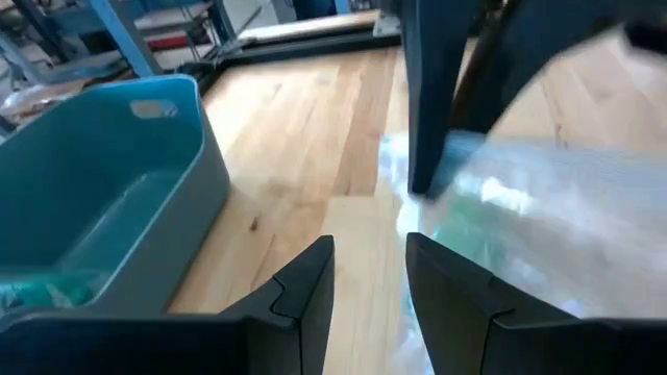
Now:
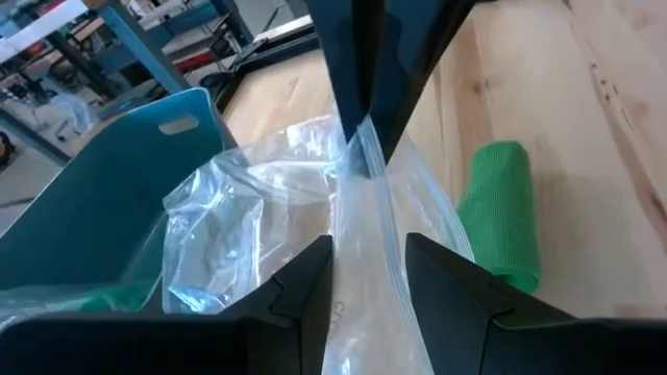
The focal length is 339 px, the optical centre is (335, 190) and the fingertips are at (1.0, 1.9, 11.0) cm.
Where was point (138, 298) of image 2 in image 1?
[83, 289]
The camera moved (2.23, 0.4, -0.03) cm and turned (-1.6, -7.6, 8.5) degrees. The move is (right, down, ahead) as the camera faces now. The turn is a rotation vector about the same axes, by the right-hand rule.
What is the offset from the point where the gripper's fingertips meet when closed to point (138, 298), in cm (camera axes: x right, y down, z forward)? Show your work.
In image 1: (83, 289)
Lens distortion: small
Without the rotation = (83, 289) rotated by (1.6, 7.6, -8.5) degrees = (163, 301)
Shift in x = 163 − 138 = 25 px
Pixels from centre = 163 − 335 = -172 px
Depth = (focal length × move right − pixels from centre × move ahead) / shift = (339 × 2.23 − (-172) × (-0.03)) / 25 = (755.97 − 5.16) / 25 = 750.81 / 25 = 30.0 cm
Right of the camera ≈ -17.7 cm
Down from the camera ≈ 9.7 cm
From the fingertips = (right, down, depth) − fingertips = (-17.7, 9.7, 30.0) − (1.0, 1.9, 11.0) = (-18.7, 7.8, 19.0) cm
Between the fingers? no
